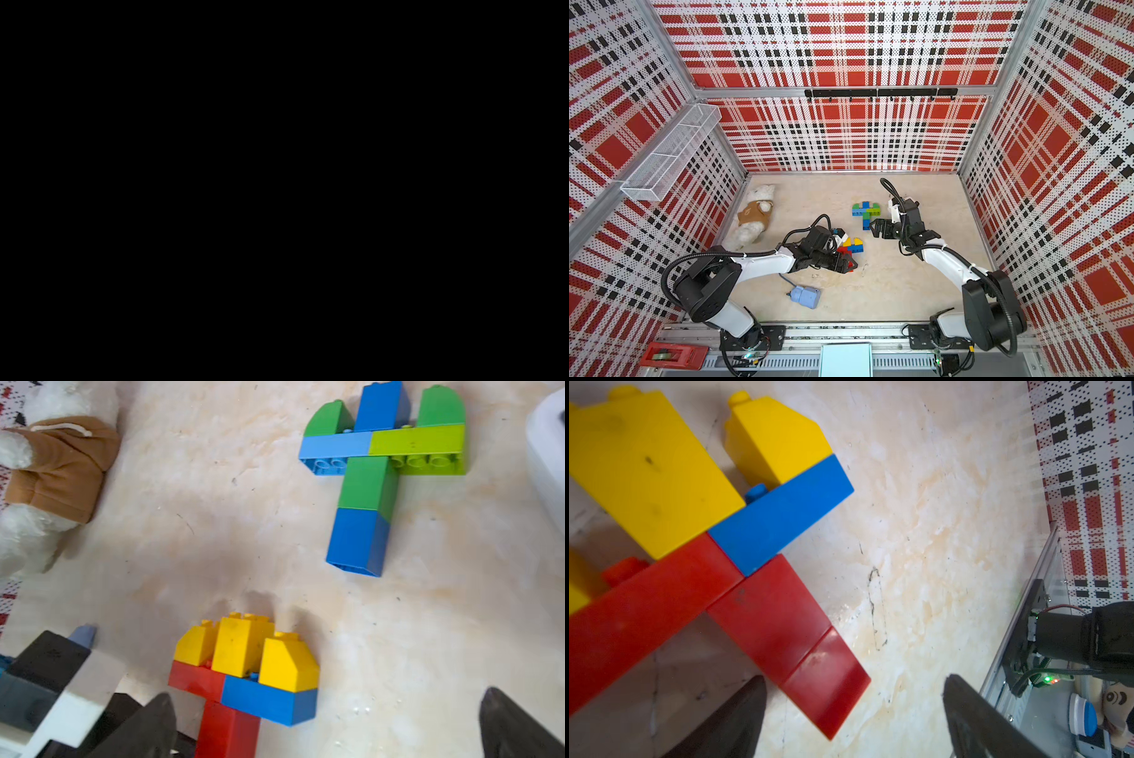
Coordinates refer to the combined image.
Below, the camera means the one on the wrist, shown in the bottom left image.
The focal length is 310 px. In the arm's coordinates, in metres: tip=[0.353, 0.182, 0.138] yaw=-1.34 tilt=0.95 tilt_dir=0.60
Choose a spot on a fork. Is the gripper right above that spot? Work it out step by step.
Fork: at (244, 681)
Going straight down, the gripper lands at: (412, 694)
Error right in the picture ≈ -0.113 m
Error up in the picture ≈ 0.006 m
Picture right, in the arm's axes = (cos(yaw), sin(yaw)) = (cos(-1.34), sin(-1.34)) = (0.229, -0.973)
Picture up, in the arm's axes = (-sin(yaw), cos(yaw)) = (0.973, 0.229)
Move = error right × picture right + error up × picture up = -0.113 × (0.229, -0.973) + 0.006 × (0.973, 0.229) = (-0.020, 0.111) m
Goal = tip + move = (0.353, 0.182) + (-0.020, 0.111) = (0.333, 0.293) m
Length of the move = √((-0.020)² + 0.111²) = 0.113 m
Lined up (within 0.02 m)? 0.113 ≥ 0.02, so no
